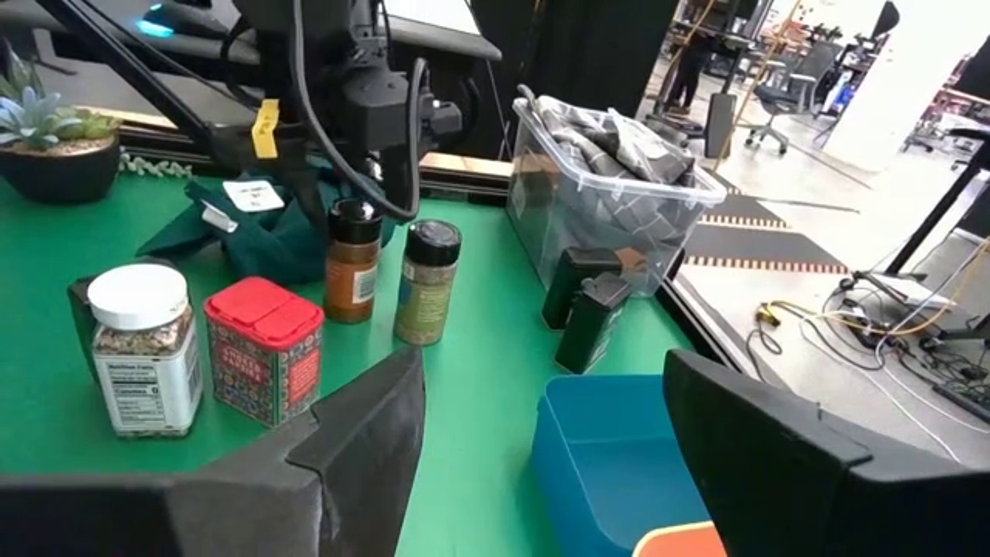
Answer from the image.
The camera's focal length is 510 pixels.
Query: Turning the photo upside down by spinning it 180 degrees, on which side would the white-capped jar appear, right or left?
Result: right
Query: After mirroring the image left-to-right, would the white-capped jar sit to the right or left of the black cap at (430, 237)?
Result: right
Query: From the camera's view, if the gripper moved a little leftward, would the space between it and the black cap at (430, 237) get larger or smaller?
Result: smaller
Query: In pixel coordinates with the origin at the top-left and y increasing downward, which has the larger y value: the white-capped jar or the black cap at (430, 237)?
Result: the white-capped jar
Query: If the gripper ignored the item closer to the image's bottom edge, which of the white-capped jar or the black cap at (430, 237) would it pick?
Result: the black cap
